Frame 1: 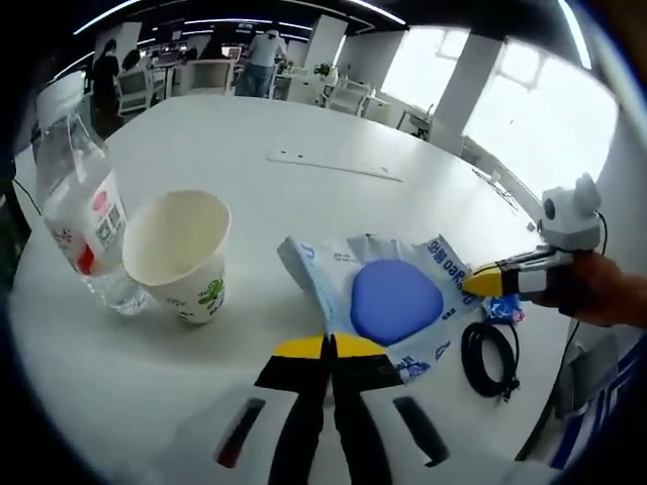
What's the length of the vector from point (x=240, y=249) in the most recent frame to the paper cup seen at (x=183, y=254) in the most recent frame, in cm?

6.7 centimetres

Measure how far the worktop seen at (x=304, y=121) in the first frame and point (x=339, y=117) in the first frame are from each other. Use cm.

23.8 centimetres

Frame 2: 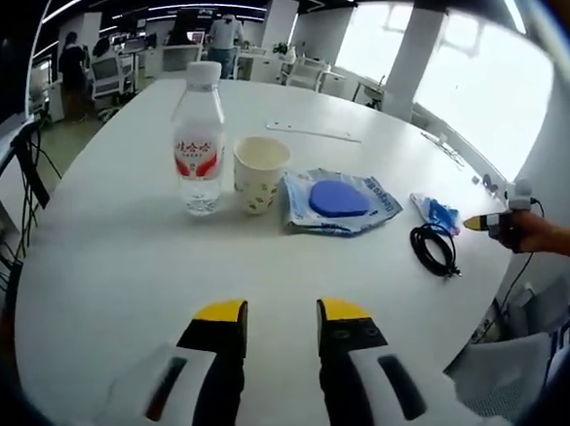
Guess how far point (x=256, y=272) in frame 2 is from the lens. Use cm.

20.7 centimetres

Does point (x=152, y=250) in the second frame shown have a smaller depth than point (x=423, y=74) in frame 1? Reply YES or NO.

YES

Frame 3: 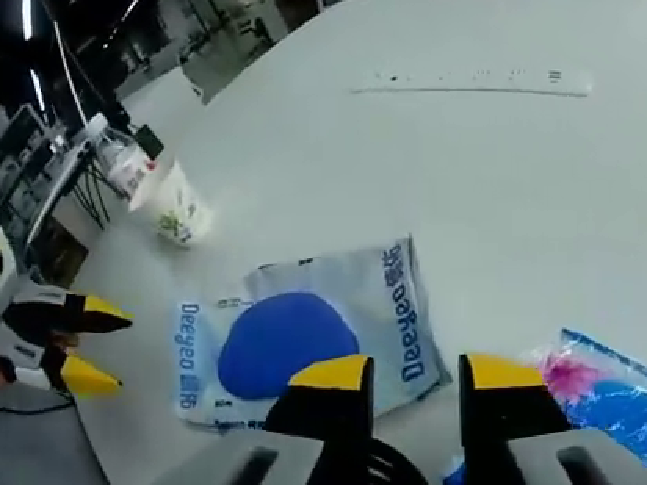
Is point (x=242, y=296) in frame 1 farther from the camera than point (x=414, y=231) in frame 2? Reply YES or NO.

NO

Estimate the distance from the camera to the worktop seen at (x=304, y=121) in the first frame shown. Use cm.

55.9 centimetres

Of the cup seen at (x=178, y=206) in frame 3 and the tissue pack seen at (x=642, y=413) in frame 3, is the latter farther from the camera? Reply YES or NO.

NO

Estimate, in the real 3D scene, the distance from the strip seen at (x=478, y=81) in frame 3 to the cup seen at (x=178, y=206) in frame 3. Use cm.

33.8 centimetres

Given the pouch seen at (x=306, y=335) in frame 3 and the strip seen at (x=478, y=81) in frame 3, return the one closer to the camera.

The pouch

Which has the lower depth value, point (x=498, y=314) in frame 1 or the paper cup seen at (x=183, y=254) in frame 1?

The paper cup seen at (x=183, y=254) in frame 1

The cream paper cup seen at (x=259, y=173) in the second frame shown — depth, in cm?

20.5 centimetres

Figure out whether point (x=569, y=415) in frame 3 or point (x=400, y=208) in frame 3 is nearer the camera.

Point (x=569, y=415) in frame 3

